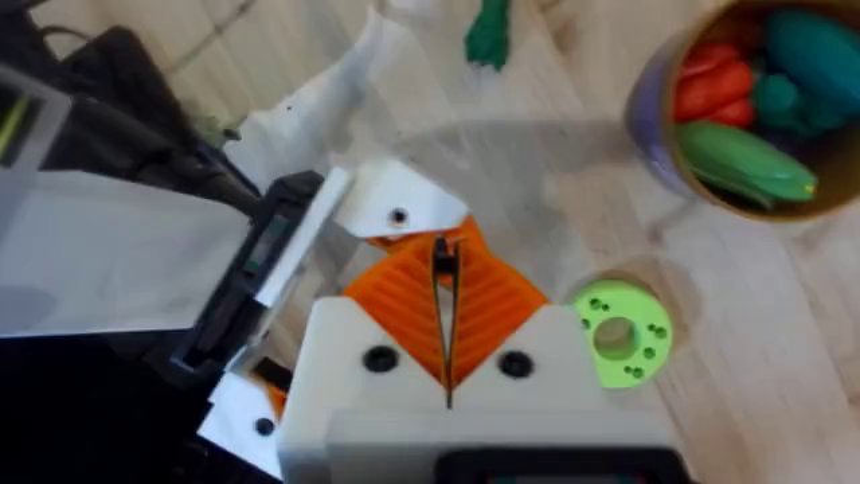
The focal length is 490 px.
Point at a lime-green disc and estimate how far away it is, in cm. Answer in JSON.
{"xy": [625, 320], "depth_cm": 40.9}
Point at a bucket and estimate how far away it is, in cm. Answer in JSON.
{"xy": [828, 155], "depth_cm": 32.2}
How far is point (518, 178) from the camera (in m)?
0.396
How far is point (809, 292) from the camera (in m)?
0.397
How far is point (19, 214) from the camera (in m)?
0.136
